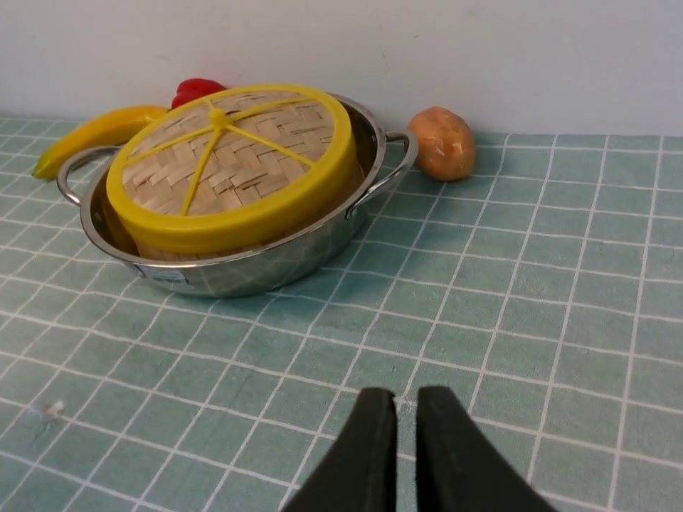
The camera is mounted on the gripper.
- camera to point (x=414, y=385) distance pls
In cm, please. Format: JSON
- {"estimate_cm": 45.0}
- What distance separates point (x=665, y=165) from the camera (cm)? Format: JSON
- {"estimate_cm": 56.6}
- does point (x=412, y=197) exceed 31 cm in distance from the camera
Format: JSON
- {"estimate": true}
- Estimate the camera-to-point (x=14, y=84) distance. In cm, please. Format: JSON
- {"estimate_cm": 90.8}
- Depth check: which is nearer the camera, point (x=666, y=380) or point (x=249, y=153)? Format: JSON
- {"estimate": "point (x=666, y=380)"}
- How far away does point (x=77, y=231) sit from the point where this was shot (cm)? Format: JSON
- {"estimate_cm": 69.6}
